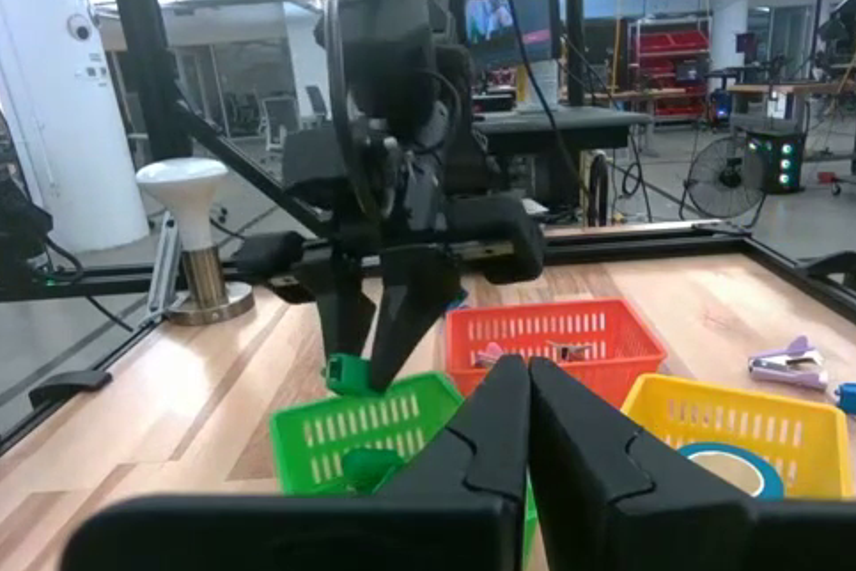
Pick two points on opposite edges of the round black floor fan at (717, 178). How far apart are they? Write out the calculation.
Physical span ≈ 46.0 cm
Edge pixels: (688, 174), (762, 185)
Apparent span = sqrt((762 - 688)^2 + (185 - 174)^2) = 75 px
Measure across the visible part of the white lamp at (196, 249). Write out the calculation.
Physical span ≈ 18.4 cm
Edge pixels: (178, 157), (211, 321)
Apparent span = sqrt((211 - 178)^2 + (321 - 157)^2) = 167 px
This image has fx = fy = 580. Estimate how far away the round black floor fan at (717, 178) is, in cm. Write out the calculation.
Distance from the camera = focal length * physical span / apparent span = 580 * 46.0 / 75 = 355.7 cm
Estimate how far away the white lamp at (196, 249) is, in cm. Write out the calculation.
Distance from the camera = focal length * physical span / apparent span = 580 * 18.4 / 167 = 63.9 cm
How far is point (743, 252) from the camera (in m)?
0.761
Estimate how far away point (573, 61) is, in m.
1.383
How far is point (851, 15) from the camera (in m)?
3.370
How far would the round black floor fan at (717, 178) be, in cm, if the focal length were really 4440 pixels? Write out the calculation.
Distance from the camera = focal length * physical span / apparent span = 4440 * 46.0 / 75 = 2723.2 cm
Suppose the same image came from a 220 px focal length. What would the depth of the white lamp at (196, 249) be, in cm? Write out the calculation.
Distance from the camera = focal length * physical span / apparent span = 220 * 18.4 / 167 = 24.2 cm
